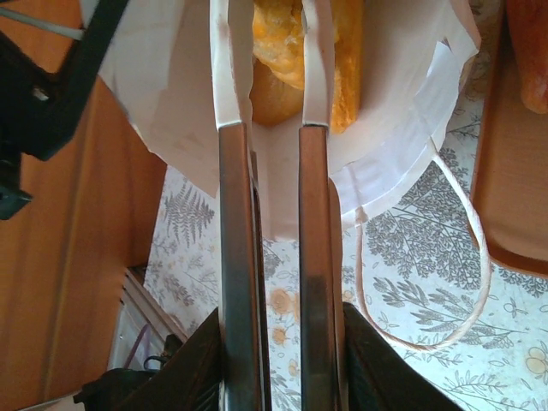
Input: Pixel 22,322 is how far from the camera?
Output: Depth: 23.0 in.
Input: Estimate the distance between the camera and pixel 437,221.
Output: Roughly 10.3 in.
Input: More than 2.1 in between the camera and pixel 325,212?
Output: Yes.
Input: Is it the case that pixel 284,337 is closer to the camera than pixel 86,360?
Output: Yes.
